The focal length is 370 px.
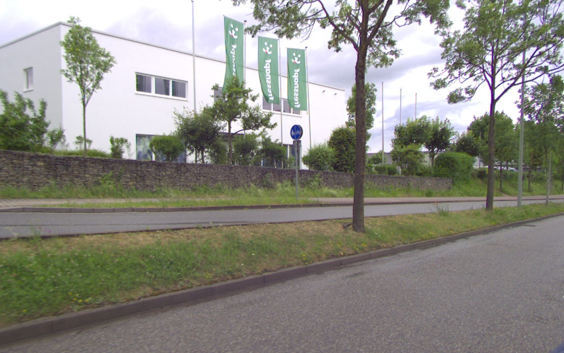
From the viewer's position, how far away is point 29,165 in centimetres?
1196

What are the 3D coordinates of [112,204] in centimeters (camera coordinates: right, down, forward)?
(-457, 72, 958)

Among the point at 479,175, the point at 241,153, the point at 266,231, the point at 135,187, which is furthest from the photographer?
the point at 479,175

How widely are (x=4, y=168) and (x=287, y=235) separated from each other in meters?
10.2

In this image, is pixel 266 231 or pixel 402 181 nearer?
pixel 266 231

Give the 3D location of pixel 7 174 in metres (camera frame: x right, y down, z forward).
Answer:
(-9.10, -0.06, 11.54)

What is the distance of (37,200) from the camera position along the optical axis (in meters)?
9.95

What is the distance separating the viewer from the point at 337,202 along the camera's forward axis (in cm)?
1600

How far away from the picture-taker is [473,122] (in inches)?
2041

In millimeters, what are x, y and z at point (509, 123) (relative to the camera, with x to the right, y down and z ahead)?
(23928, -5400, 41381)

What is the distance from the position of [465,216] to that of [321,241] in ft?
28.0

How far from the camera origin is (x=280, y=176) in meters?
20.0

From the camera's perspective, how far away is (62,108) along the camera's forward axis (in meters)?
20.5

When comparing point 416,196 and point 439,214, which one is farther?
point 416,196

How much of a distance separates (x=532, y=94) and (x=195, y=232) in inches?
959

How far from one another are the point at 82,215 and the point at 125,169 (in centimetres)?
674

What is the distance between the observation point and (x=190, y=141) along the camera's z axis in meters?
17.7

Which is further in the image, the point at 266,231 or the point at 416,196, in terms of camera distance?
the point at 416,196

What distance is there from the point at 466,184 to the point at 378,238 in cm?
3164

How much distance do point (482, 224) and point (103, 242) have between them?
12.2m

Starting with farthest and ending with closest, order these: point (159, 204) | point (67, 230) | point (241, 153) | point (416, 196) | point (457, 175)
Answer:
1. point (457, 175)
2. point (416, 196)
3. point (241, 153)
4. point (159, 204)
5. point (67, 230)

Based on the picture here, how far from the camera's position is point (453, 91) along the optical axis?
1731 centimetres

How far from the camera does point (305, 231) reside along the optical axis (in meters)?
7.90
